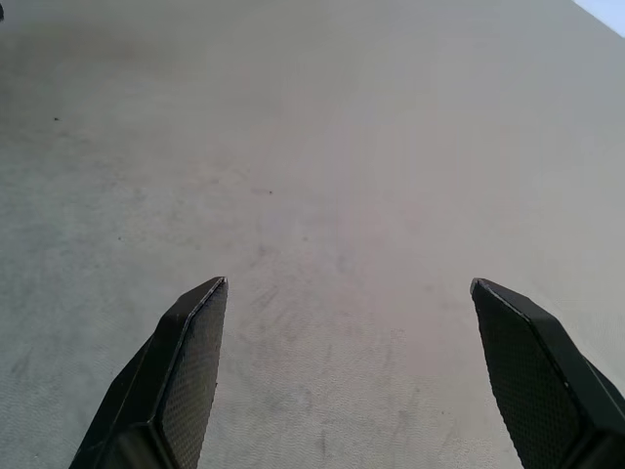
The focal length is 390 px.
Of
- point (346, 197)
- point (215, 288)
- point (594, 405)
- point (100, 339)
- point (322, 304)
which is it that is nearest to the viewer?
point (594, 405)

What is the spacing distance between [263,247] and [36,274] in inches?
3.78

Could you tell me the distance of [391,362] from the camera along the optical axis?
6.76 inches

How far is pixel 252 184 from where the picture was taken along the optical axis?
0.213 meters

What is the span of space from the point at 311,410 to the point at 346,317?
0.045m

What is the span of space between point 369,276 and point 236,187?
3.34 inches

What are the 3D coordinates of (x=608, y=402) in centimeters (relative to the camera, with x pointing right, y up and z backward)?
(4.9, -2.7, -6.2)

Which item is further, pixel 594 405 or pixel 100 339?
pixel 100 339

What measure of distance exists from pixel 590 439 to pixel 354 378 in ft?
0.364

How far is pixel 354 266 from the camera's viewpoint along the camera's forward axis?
0.198m

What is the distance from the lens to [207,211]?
19.6 centimetres

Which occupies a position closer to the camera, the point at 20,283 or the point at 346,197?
the point at 20,283

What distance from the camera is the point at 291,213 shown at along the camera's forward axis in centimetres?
20.8

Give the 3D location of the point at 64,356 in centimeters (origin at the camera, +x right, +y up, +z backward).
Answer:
(-8.9, -4.5, -14.1)

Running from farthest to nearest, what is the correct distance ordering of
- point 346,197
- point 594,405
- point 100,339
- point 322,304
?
point 346,197, point 322,304, point 100,339, point 594,405

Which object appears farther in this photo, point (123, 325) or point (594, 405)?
point (123, 325)

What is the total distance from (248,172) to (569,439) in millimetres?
185

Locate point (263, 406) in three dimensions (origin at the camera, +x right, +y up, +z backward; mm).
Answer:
(-17, -67, -149)

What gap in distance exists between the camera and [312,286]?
7.32 inches

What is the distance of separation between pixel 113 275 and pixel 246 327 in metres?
0.061

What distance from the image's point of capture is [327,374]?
6.41 inches

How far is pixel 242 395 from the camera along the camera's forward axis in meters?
0.150

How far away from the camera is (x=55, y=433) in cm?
12.8
